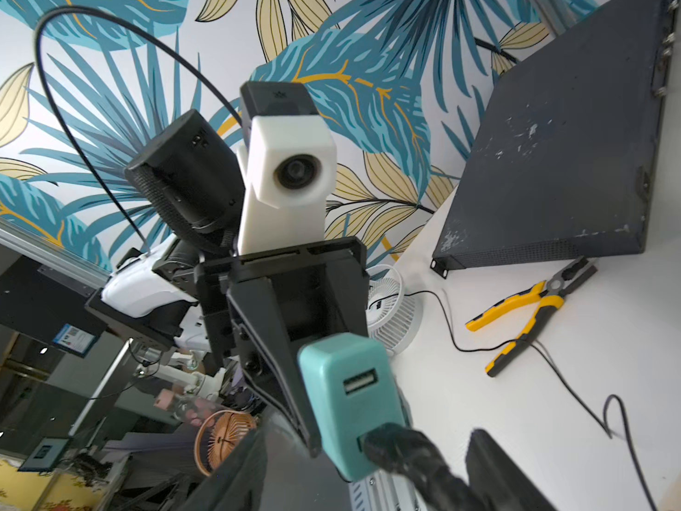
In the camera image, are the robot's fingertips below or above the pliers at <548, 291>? Below
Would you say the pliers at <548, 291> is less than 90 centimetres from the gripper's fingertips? Yes
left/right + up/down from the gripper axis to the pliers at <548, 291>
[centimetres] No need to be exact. 22 centimetres right, then 11 centimetres down
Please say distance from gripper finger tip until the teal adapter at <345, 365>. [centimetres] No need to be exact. 2 centimetres
